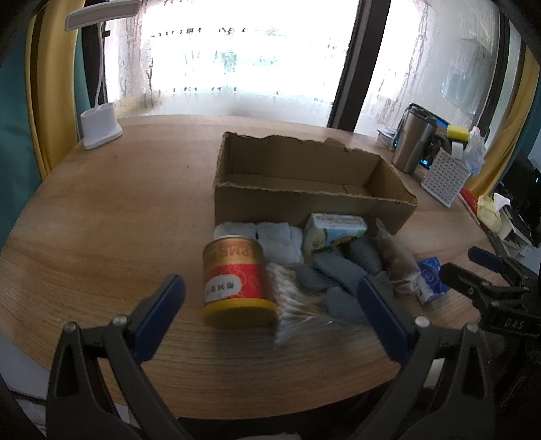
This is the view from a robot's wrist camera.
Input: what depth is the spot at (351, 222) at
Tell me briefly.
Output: The spot at (351, 222) lies at roughly 21.6 centimetres from the camera.
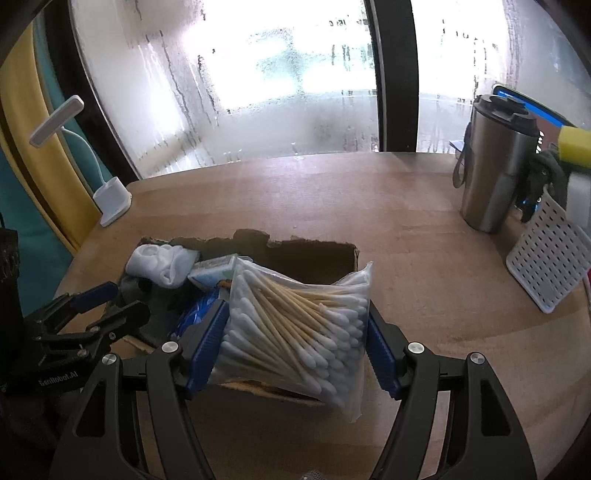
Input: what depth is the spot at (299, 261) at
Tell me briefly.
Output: The spot at (299, 261) lies at roughly 20.2 centimetres from the camera.
